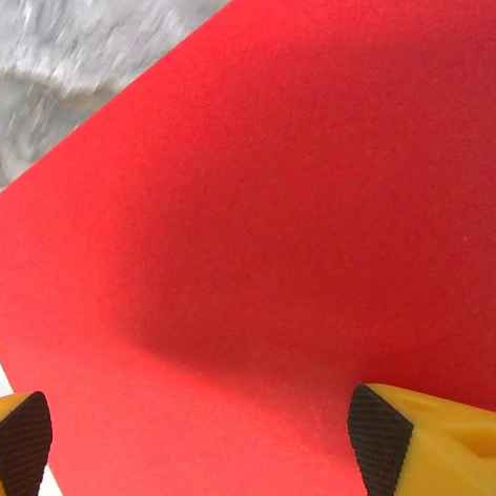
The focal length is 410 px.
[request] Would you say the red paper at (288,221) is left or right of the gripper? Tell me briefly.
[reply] The red paper at (288,221)? right.
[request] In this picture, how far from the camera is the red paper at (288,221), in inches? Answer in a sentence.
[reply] It's about 4 in away.
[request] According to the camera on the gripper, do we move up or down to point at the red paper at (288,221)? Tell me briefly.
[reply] Up in the wrist-cam view.
